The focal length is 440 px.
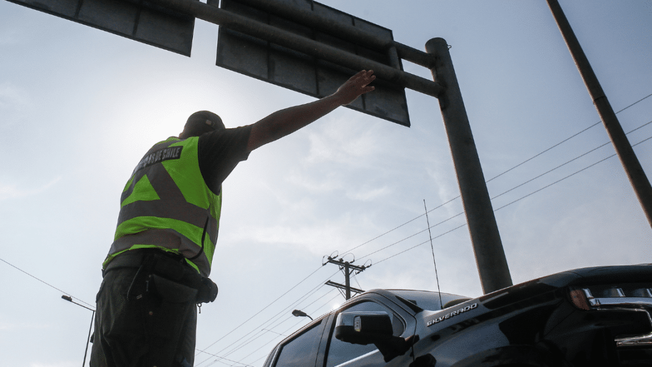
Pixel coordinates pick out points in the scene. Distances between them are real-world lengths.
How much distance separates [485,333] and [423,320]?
22.2 inches

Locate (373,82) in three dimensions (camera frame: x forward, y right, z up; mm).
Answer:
(6660, 718, 1510)

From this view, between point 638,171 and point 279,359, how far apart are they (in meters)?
4.25

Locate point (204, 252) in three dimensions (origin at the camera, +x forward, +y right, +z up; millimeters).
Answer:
(2096, -571, -325)

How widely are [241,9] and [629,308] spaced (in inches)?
227

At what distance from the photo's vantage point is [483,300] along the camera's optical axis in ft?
7.25

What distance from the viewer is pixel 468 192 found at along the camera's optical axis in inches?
232

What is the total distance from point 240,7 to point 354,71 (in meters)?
1.83

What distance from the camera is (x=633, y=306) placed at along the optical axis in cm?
166

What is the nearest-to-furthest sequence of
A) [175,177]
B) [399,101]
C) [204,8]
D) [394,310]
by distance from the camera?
[175,177] < [394,310] < [204,8] < [399,101]

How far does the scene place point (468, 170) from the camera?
601cm

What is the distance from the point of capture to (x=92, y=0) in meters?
5.48

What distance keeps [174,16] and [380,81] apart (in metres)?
3.01

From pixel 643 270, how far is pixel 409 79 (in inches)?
206

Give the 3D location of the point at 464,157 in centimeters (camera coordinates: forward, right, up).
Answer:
(612, 191, 35)

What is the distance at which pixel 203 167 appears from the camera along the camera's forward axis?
207 cm

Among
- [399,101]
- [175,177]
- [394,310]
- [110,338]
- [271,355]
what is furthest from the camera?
[399,101]

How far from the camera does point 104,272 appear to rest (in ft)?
6.64

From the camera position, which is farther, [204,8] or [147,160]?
[204,8]

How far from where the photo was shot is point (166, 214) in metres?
2.01

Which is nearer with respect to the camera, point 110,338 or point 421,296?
point 110,338

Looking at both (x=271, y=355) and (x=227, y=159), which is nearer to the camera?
(x=227, y=159)

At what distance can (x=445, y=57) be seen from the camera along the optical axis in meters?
7.23
